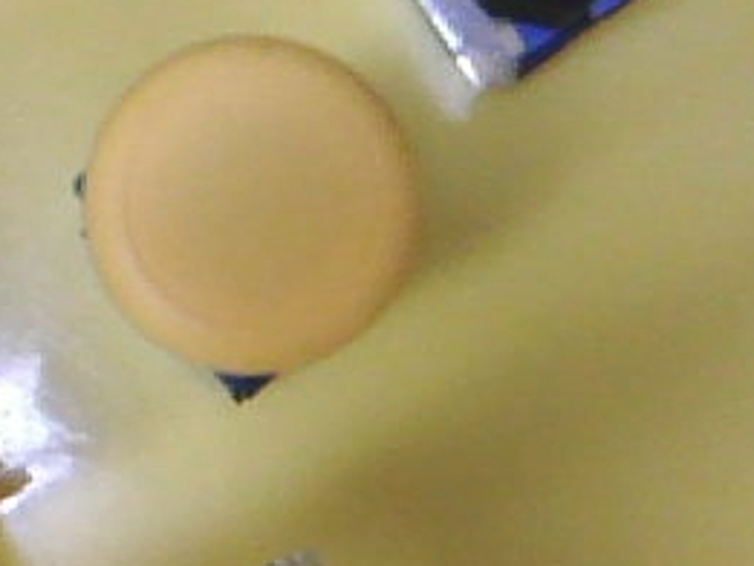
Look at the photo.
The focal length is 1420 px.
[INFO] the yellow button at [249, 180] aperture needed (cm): 3.9
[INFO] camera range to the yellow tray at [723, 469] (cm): 24.2
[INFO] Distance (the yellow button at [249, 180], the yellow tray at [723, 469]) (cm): 11.9
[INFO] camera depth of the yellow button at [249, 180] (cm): 16.4
